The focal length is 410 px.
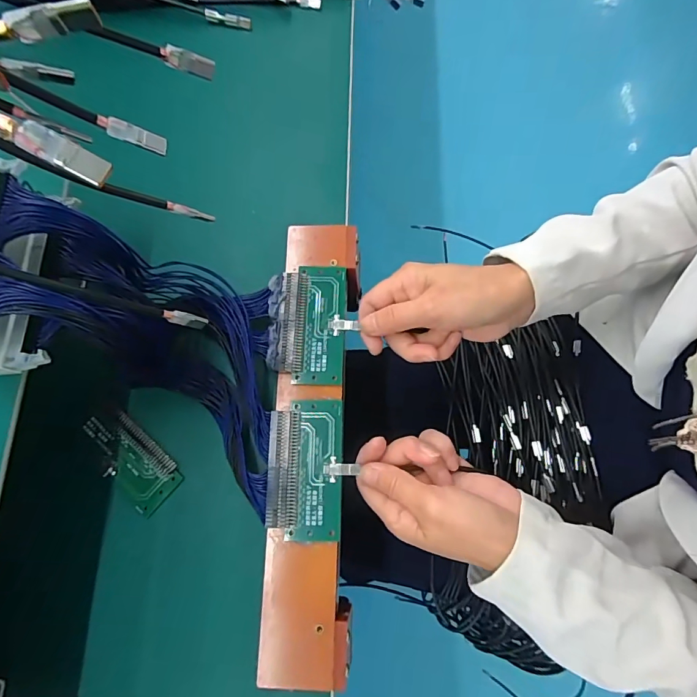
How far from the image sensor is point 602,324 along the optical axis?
0.41m

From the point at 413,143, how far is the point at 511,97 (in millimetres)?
562

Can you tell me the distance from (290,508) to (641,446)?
1.009ft

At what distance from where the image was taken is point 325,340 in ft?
1.06

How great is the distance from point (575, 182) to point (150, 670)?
271.2 centimetres

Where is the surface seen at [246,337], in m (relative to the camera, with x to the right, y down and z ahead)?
(-0.079, -0.008, 0.324)

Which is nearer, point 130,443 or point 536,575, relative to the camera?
point 536,575

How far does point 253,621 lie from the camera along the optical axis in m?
0.30

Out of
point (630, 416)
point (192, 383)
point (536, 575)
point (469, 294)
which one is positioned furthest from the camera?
point (630, 416)

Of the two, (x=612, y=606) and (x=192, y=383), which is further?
(x=192, y=383)

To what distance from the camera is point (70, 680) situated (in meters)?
0.28

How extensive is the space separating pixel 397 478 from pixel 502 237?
90.48 inches

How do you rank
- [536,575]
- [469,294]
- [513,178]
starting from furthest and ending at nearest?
[513,178] > [469,294] > [536,575]

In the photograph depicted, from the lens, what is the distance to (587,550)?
25.3 centimetres

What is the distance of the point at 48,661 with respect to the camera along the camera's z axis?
0.932 ft

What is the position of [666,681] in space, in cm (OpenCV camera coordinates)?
(18.6, 19.5, 22.7)

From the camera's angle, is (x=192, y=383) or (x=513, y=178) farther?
(x=513, y=178)

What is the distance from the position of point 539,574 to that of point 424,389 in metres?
0.23

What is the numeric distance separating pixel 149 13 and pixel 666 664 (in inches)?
26.78

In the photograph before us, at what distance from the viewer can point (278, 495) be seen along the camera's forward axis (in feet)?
0.94

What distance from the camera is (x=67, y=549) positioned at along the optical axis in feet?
1.01

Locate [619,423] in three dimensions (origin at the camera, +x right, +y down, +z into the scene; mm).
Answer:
(251, 70, 372)

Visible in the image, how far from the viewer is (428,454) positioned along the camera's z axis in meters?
0.28
